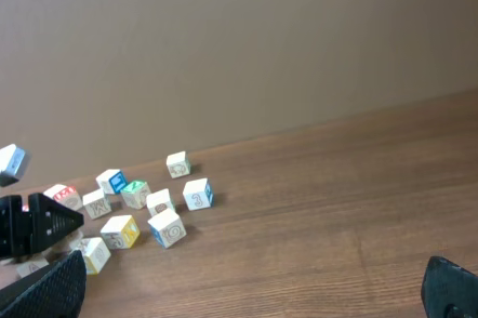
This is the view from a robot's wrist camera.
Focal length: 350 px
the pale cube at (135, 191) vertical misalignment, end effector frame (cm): down: 20
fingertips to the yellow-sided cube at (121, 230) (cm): 37
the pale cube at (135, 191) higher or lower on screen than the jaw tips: higher
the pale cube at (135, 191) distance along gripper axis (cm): 35
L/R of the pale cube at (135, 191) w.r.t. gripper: left
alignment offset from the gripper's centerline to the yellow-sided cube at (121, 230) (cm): left: 16; down: 20
